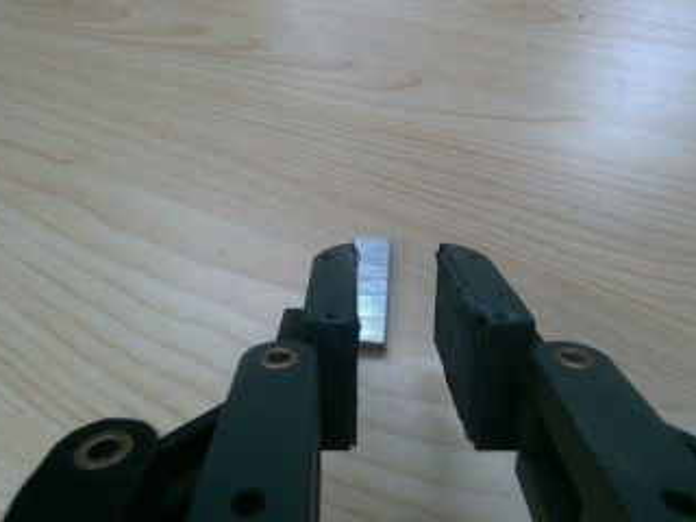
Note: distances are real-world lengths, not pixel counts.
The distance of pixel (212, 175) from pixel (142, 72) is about 82 mm.
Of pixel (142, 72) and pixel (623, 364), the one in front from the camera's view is pixel (623, 364).
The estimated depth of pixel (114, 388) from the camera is 148 mm.
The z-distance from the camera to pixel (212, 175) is 189 mm.
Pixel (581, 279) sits 148 mm from the camera.
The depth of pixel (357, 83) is 206 mm.
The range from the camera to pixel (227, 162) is 191 mm.
